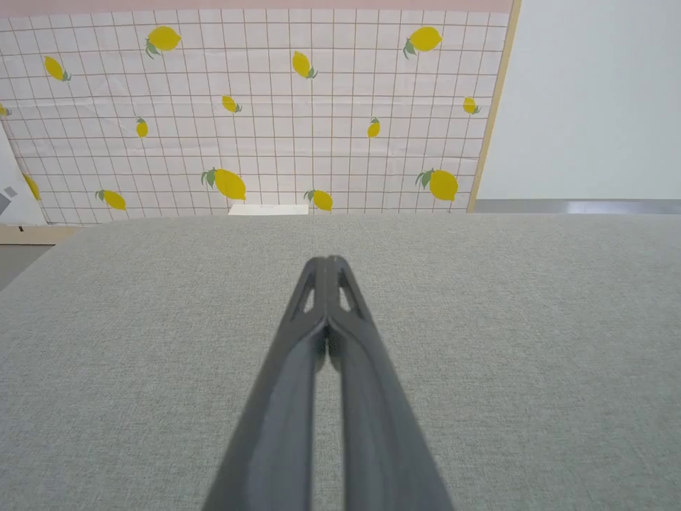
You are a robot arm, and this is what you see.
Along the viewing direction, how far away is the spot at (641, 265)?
Around 37.2 cm.

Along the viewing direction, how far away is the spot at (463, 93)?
Around 85.8 cm.

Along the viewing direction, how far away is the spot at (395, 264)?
Around 36.1 cm.

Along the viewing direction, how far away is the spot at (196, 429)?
Around 21.2 cm.

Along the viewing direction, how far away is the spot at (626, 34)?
Around 94.6 cm.

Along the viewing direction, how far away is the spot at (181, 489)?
Around 18.6 cm.

